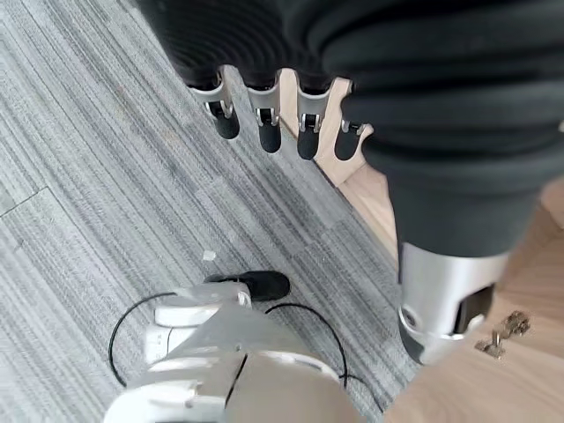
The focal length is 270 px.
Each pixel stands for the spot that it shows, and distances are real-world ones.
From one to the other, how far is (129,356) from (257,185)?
17.87 inches

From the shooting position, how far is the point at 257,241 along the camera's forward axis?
25.09 inches

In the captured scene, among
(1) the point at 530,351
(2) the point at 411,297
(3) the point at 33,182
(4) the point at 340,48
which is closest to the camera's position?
(4) the point at 340,48

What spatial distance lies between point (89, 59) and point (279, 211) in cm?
56.7

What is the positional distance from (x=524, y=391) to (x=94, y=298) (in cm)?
77.6

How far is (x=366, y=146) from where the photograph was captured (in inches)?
2.71

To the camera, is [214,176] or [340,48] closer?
[340,48]

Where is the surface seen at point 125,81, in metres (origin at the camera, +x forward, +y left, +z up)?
(0.648, 0.380, 0.336)

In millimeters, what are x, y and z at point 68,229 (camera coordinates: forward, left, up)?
(594, 471, -8)

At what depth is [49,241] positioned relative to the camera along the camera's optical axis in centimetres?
58.7

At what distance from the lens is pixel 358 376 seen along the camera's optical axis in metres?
0.622

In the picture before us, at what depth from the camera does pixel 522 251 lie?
589 millimetres

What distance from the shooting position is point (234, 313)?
300 millimetres

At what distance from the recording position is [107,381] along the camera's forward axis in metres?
0.564

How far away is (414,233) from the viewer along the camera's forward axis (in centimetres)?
6.8

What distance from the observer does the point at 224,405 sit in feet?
0.369

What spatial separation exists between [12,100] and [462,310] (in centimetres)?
90.9

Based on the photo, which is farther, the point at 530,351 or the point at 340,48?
the point at 530,351

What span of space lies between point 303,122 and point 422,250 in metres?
0.120

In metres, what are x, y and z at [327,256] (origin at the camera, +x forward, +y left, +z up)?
(0.651, -0.091, -0.070)

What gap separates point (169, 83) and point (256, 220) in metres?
0.385

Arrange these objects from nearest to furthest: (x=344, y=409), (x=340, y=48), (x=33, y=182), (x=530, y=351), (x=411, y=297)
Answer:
(x=340, y=48) → (x=411, y=297) → (x=344, y=409) → (x=530, y=351) → (x=33, y=182)

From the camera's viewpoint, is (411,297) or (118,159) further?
(118,159)
